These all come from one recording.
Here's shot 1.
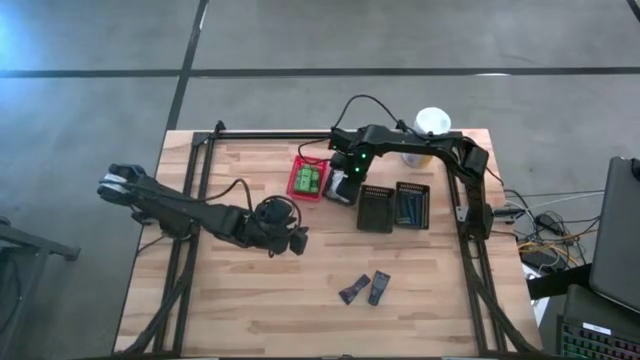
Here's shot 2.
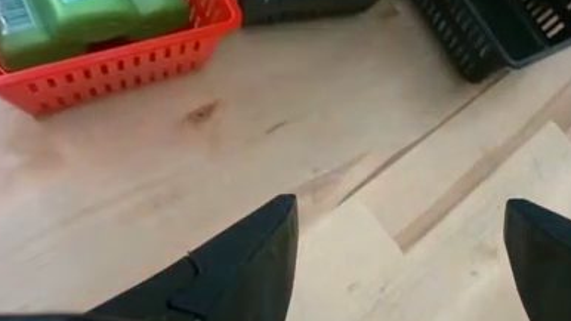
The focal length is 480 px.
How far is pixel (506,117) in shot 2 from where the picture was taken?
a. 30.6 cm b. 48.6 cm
a
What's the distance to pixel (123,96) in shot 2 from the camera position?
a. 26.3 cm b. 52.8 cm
a
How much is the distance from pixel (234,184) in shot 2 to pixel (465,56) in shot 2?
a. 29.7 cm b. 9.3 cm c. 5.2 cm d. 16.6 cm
d
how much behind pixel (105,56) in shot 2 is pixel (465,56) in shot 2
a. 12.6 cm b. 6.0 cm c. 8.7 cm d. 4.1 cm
c
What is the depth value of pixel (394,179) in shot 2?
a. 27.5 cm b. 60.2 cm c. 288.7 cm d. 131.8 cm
a
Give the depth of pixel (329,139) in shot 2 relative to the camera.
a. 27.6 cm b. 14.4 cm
a
